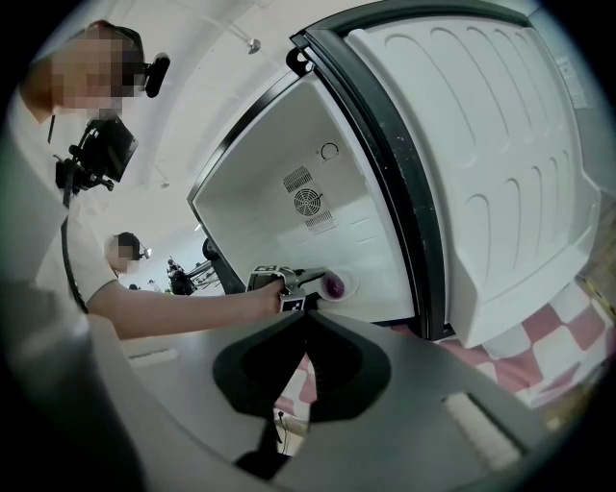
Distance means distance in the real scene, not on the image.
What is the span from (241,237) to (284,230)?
158mm

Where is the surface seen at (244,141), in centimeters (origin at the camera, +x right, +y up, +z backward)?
(-11.4, 18.0, -21.5)

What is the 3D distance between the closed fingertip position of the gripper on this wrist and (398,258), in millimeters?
169

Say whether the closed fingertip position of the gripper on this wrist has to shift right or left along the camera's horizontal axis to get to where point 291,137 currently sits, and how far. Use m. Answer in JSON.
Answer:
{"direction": "left", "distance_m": 0.031}

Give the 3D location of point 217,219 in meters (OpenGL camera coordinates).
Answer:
(-0.260, 0.067, -0.369)

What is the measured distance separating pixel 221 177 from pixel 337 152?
292mm

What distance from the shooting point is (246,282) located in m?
0.396

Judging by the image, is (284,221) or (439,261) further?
(284,221)

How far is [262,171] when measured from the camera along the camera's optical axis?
359 millimetres

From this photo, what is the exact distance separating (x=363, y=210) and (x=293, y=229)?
0.797ft

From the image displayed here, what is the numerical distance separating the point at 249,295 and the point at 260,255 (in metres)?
0.210

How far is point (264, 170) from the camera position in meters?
0.360

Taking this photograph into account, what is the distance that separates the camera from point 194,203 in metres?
0.324

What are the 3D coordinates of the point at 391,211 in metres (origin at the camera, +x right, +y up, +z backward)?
(0.101, 0.039, -0.164)

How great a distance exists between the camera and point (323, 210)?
43.4 centimetres

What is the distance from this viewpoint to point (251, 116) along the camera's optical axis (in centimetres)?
17.8

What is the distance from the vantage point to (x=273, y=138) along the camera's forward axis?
244mm

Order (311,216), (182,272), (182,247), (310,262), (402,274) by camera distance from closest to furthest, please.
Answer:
(402,274)
(311,216)
(310,262)
(182,272)
(182,247)

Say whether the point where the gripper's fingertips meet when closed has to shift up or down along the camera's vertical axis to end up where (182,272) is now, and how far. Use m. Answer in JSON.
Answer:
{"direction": "down", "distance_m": 0.461}

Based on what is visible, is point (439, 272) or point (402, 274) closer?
point (439, 272)

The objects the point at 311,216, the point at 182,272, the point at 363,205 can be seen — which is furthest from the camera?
the point at 182,272

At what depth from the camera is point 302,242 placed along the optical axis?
0.515 m

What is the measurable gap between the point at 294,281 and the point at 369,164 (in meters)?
0.259

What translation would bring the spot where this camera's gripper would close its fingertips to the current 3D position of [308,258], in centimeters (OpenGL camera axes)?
(0.5, -0.2, -42.6)

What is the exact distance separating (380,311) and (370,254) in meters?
0.189

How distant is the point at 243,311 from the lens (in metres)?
0.247

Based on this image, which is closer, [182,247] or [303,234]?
[303,234]
